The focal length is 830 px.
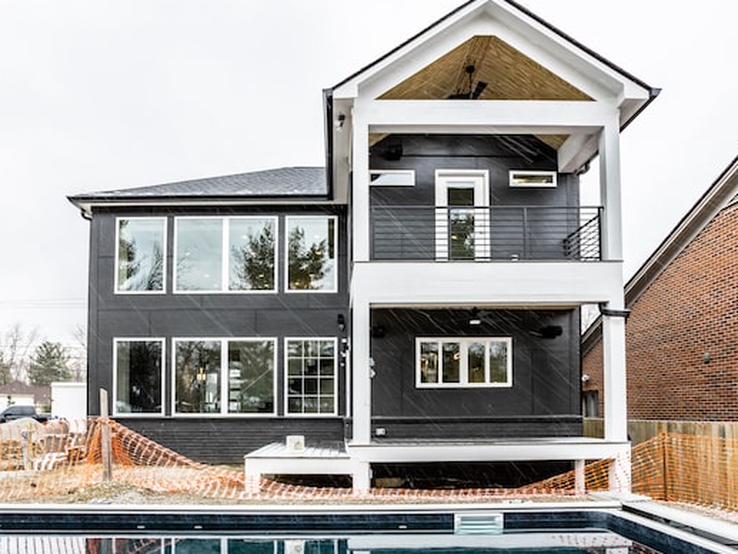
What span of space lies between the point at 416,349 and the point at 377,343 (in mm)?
641

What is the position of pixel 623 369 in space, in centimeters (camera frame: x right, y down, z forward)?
(342, 124, 1123)

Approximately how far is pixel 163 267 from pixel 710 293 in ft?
31.8

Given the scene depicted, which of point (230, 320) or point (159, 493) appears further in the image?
point (230, 320)

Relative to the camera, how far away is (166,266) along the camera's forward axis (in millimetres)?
15786

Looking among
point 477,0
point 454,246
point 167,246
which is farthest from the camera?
point 167,246

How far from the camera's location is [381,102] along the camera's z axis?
37.8 feet

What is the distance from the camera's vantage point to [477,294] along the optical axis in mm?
11323

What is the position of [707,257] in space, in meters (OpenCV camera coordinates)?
(5.48, -0.31, 13.52)

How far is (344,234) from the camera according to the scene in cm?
1587

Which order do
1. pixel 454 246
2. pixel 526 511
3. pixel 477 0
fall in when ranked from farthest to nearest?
pixel 454 246
pixel 477 0
pixel 526 511

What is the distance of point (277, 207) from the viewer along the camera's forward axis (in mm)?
15791

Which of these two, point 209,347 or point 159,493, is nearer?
point 159,493

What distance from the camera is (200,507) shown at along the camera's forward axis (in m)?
9.51

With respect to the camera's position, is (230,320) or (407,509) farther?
(230,320)

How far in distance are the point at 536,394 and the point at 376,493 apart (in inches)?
144

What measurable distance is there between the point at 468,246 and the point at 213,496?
18.1 ft

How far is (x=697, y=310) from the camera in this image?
13.9 metres

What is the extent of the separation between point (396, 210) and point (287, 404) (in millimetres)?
4334

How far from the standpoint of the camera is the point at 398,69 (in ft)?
37.9

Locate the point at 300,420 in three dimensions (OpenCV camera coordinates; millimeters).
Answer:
(-1260, 2639, 15331)

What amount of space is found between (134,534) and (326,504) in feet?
7.20

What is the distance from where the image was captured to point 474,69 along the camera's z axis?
1306cm
